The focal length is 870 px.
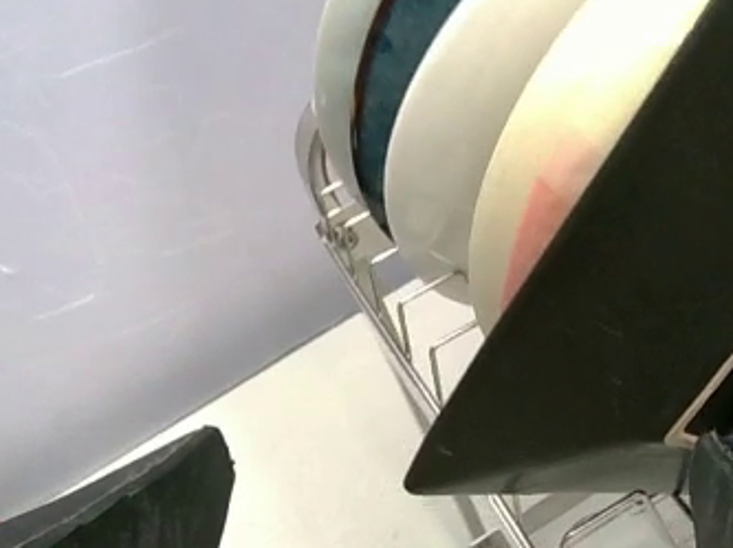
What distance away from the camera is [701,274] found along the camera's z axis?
17.5cm

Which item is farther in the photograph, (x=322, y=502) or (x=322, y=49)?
(x=322, y=502)

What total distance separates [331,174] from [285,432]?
1.602 ft

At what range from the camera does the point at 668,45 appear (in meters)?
0.168

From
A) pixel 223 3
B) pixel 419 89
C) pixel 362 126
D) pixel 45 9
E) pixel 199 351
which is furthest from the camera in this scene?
pixel 199 351

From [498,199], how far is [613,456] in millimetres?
68

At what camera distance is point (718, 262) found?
0.571ft

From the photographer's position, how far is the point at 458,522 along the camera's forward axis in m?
0.691

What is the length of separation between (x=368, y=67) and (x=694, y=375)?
14.5 cm

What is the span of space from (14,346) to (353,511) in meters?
0.353

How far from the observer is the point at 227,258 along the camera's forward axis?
88.8cm

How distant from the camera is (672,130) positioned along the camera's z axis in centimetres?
16.4

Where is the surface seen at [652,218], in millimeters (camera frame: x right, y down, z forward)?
(58, -11, 171)

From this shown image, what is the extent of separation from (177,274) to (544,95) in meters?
0.720

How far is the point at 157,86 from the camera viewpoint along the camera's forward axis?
77.9 centimetres

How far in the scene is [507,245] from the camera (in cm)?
20.3

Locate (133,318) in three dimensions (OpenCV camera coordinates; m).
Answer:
(-0.223, 0.044, 0.875)

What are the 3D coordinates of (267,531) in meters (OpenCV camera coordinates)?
(-0.086, 0.226, 0.757)

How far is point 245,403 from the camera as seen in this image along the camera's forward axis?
88.8 cm

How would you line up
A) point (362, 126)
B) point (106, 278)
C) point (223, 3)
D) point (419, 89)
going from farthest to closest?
point (106, 278), point (223, 3), point (362, 126), point (419, 89)

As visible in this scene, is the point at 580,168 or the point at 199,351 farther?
the point at 199,351

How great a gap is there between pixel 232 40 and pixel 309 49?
72 mm

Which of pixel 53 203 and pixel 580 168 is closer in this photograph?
pixel 580 168
